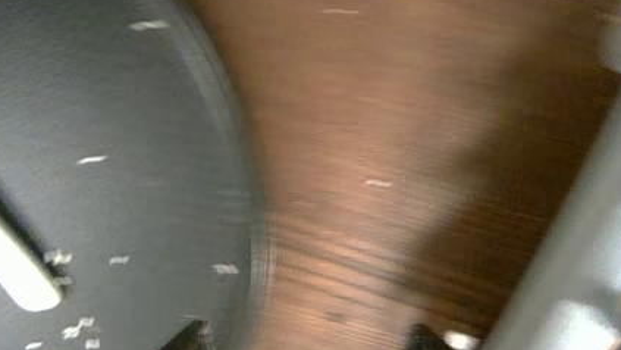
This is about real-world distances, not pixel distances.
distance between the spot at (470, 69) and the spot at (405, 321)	13.1 cm
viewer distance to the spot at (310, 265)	24.4 cm
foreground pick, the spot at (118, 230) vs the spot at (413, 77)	the spot at (413, 77)
